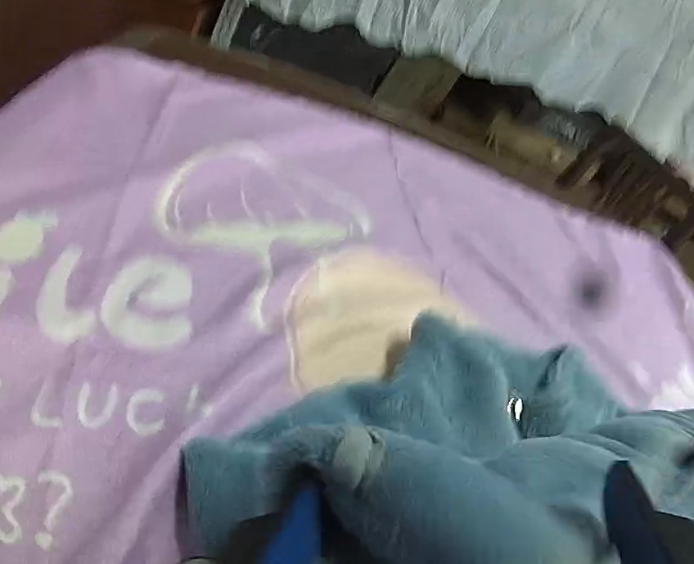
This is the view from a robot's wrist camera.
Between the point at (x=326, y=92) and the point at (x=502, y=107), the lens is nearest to the point at (x=326, y=92).
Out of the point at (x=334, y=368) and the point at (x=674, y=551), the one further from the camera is the point at (x=334, y=368).
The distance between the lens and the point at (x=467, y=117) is 1.264 m.
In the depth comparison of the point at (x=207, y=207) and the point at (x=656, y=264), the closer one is the point at (x=207, y=207).
